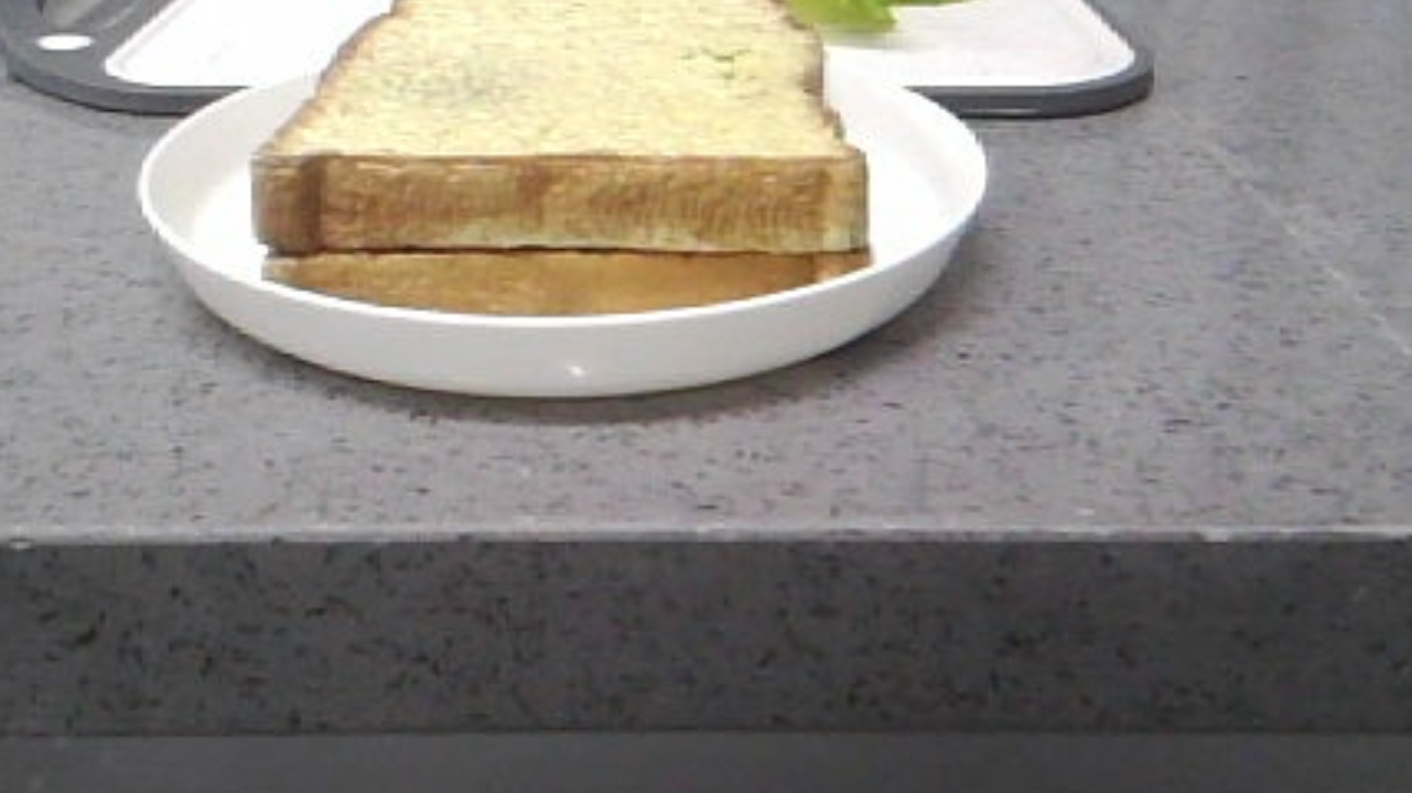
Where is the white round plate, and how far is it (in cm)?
(196, 160), 37.7 cm
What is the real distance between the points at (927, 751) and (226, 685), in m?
0.13
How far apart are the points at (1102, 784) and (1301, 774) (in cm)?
3.7
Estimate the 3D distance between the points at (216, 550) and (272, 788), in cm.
6.5
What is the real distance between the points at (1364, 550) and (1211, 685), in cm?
3.3
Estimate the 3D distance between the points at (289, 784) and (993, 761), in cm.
13.1
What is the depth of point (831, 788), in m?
0.30
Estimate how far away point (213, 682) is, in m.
0.27
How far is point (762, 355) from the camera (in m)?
0.29
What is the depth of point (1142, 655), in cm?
26.7
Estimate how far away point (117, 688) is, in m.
0.27
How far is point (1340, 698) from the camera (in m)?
0.27
